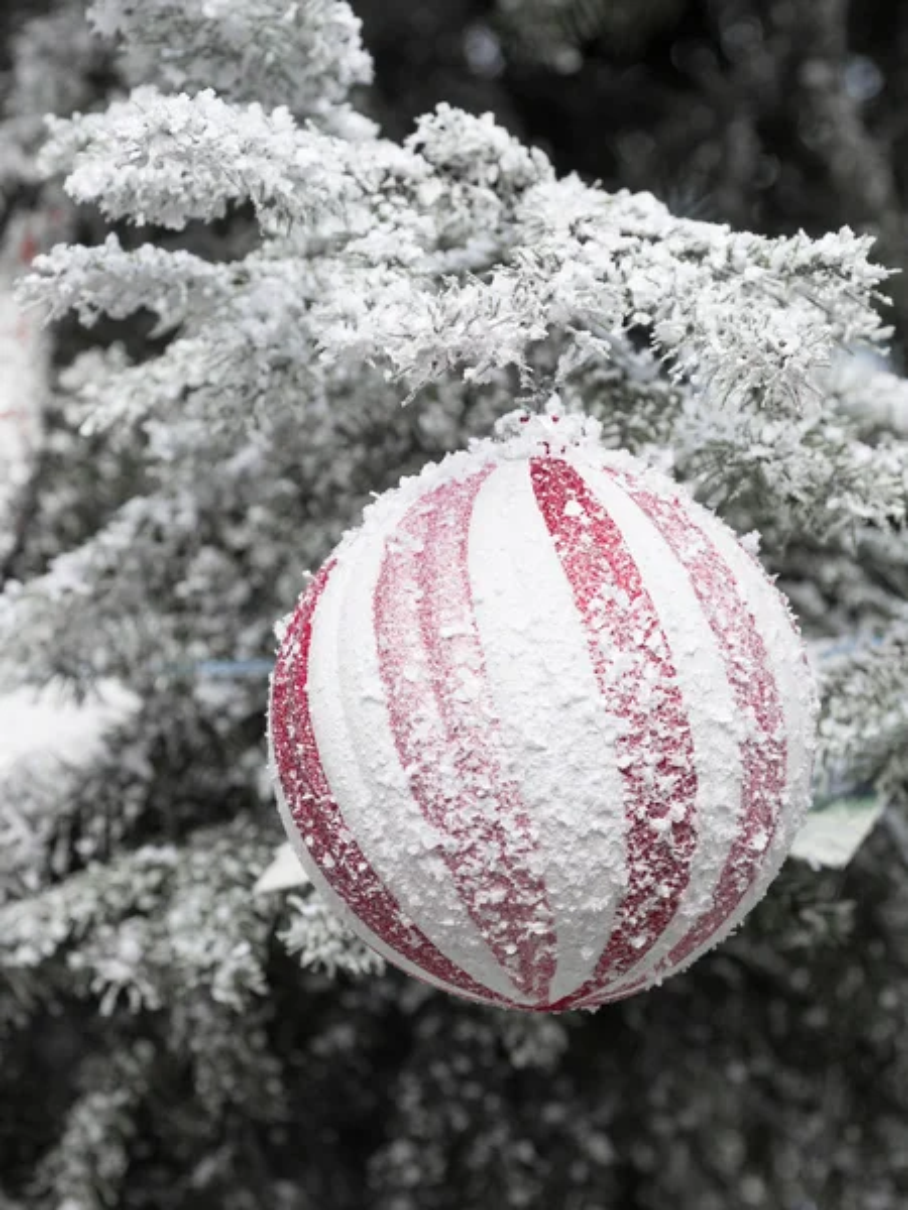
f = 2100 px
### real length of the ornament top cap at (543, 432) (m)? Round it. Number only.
0.02

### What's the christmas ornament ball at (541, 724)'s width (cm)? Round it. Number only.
10

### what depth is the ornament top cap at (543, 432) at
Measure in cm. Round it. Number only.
40

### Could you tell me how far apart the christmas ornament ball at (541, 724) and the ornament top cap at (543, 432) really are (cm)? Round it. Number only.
6

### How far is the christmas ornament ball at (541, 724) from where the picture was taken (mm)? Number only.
369

